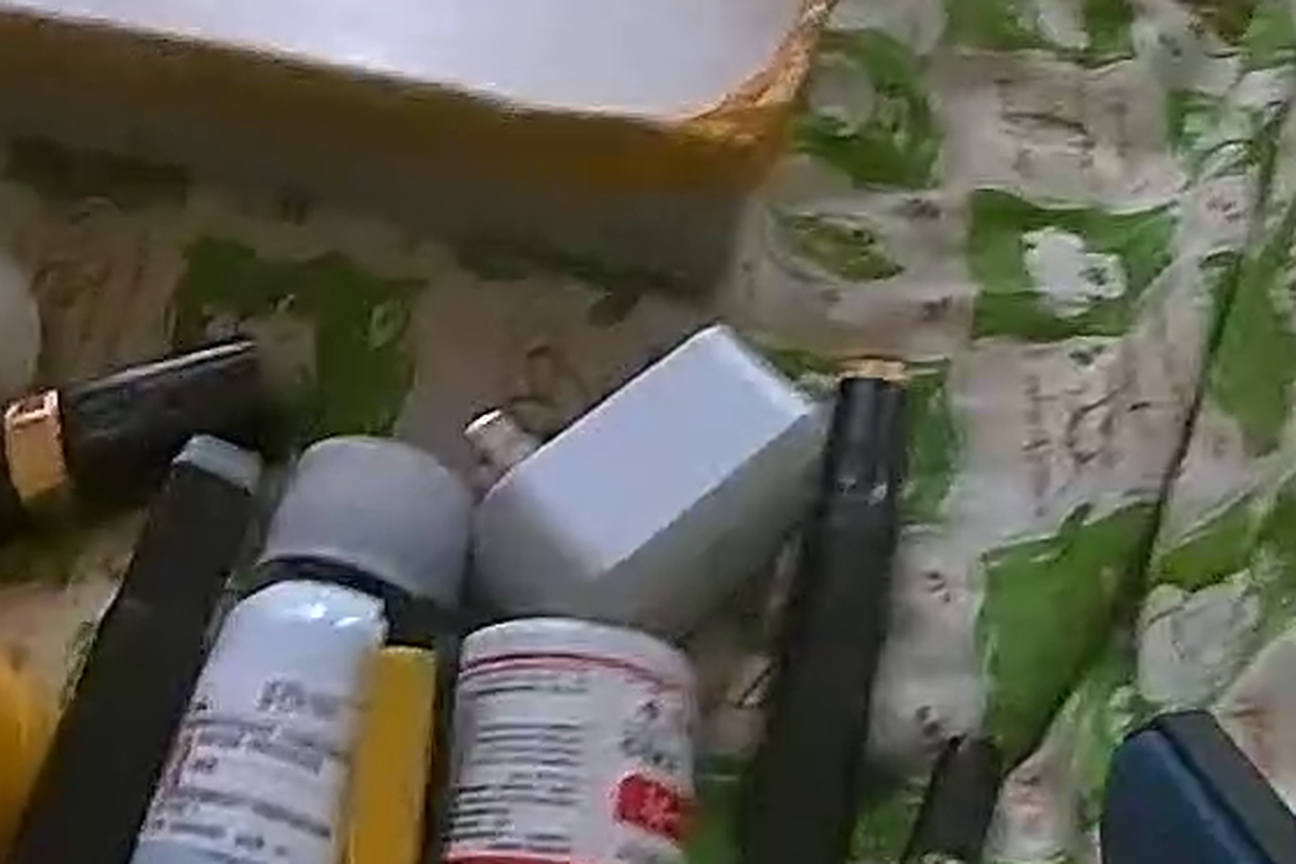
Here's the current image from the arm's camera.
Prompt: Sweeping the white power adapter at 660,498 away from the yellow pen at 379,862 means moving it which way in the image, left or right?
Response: right

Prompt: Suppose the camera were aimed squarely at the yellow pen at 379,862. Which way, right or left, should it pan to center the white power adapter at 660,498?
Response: right

